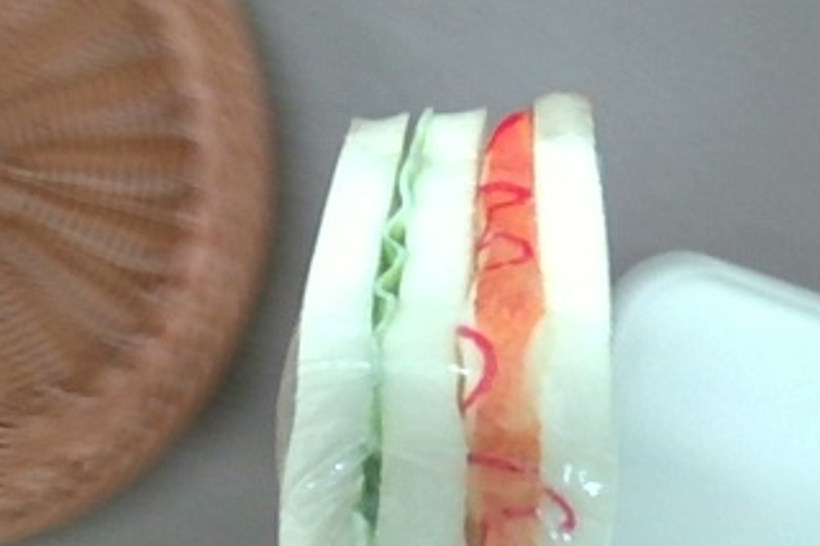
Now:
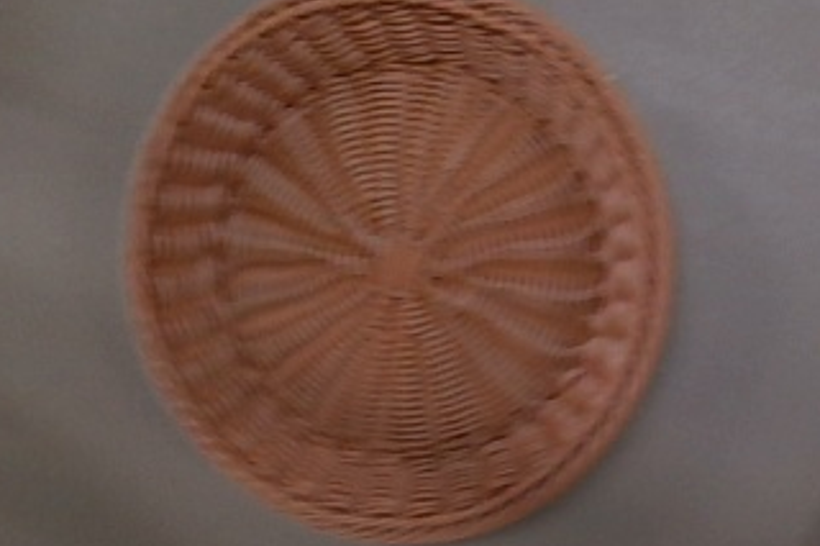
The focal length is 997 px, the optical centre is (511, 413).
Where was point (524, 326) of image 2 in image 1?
[93, 234]
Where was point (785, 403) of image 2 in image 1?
hidden
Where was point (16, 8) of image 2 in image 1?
out of view
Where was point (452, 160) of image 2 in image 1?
out of view
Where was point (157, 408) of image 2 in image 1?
out of view
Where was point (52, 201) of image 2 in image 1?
out of view
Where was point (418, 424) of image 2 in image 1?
out of view
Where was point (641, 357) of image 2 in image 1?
[233, 258]
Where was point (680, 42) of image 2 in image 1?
out of view
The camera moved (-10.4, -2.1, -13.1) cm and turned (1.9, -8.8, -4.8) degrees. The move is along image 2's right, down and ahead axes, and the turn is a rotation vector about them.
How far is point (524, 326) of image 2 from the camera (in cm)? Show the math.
In image 1: (93, 234)
Lens distortion: small
Without the rotation = (93, 234) rotated by (-1.9, 8.8, 4.8) degrees = (279, 250)
Parallax in x = 279 - 524 = -245 px
Pixels from centre = 279 - 511 = -232 px
Depth = (focal length * move right - pixels from centre * move ahead) / parallax = (997 * (-10.4) - (-232) * (-13.1)) / (-245) = (-10368.8 - 3039.2) / (-245) = -13408 / (-245) = 54.7 cm
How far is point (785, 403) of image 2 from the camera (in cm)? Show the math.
In image 1: hidden, so can't triangulate
Depth: about 54.6 cm
